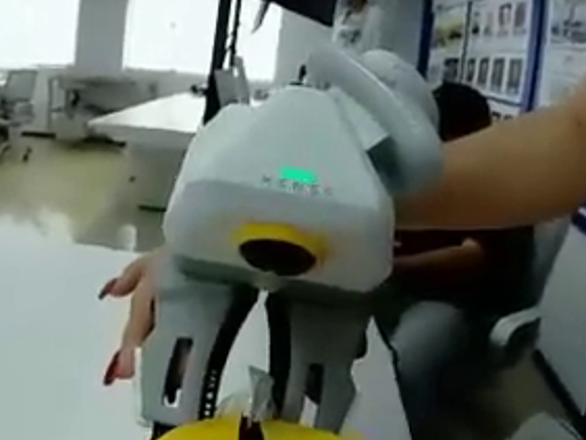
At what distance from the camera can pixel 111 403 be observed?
44.7 cm

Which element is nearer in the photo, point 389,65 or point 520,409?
point 389,65

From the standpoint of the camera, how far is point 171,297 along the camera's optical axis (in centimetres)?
15.9

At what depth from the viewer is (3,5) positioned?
4.094 meters

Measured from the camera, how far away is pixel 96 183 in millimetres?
3526

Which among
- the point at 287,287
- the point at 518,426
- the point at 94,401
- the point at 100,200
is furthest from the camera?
the point at 100,200

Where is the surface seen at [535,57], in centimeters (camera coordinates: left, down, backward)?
(-145.9, -94.7, -220.2)

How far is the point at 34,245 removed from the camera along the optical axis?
2.483ft

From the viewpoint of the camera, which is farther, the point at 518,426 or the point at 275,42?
the point at 275,42

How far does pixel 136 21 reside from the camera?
440.4 centimetres

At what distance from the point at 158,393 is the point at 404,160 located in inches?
4.81

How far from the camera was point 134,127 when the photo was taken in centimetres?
208.8

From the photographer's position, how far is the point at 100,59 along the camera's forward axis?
176.20 inches

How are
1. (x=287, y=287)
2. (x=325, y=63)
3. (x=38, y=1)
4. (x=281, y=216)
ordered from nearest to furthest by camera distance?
1. (x=281, y=216)
2. (x=325, y=63)
3. (x=287, y=287)
4. (x=38, y=1)

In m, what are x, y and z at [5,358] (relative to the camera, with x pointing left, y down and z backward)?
(0.369, 0.184, -0.463)

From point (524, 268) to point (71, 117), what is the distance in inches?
187.00

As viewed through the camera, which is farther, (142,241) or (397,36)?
(397,36)

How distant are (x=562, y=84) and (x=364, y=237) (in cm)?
241.5

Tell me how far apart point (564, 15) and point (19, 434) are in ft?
8.820

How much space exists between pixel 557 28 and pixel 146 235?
2.795 m

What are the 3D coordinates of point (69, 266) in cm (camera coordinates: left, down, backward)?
(39.9, 8.6, -71.5)

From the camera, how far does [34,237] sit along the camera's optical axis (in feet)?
2.593

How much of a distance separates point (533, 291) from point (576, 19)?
1.580 meters
